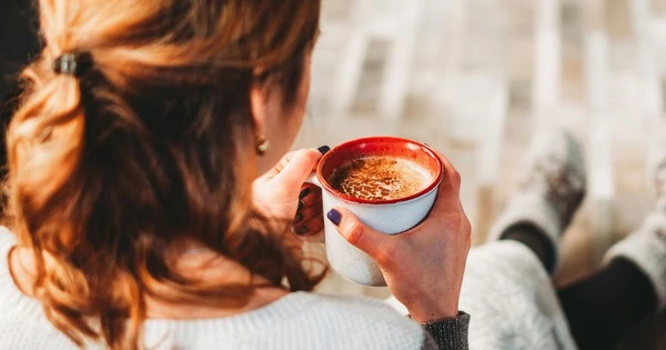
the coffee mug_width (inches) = 3.2
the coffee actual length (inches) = 2.8
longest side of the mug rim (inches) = 3.4
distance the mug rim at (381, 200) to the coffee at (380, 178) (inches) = 2.1
